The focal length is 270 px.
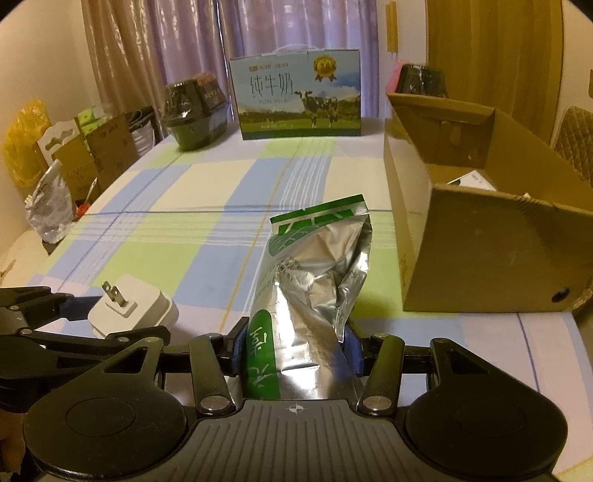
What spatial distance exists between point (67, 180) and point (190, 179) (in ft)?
3.297

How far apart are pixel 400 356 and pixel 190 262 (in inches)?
11.44

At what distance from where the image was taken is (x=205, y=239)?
352mm

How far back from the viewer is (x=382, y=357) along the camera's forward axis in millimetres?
79

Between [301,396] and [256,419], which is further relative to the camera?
[301,396]

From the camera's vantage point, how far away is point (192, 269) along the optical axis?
1.021 feet

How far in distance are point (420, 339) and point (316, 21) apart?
1.509 m

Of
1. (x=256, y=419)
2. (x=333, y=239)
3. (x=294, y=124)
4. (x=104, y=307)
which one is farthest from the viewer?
(x=294, y=124)

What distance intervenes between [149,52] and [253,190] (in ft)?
4.964

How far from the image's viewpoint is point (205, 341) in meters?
0.090

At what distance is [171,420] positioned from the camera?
48 mm

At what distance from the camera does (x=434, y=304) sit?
0.738ft

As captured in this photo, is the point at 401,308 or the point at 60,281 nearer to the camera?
the point at 401,308

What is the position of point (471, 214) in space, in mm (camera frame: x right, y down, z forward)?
(117, -28, 157)

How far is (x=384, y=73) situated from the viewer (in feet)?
3.417

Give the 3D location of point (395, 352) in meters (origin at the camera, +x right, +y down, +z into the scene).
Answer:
(0.032, 0.031, 0.081)

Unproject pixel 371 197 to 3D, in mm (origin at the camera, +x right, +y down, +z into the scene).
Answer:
(109, -84, 384)

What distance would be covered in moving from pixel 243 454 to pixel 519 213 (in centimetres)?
20.5

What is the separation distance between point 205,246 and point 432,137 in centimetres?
40.9

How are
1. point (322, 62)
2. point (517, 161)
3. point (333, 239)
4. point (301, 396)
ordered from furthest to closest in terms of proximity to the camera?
point (322, 62), point (517, 161), point (333, 239), point (301, 396)

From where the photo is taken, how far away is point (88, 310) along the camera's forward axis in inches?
6.95

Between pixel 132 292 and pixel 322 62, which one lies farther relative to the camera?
pixel 322 62

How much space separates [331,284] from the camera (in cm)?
12.9
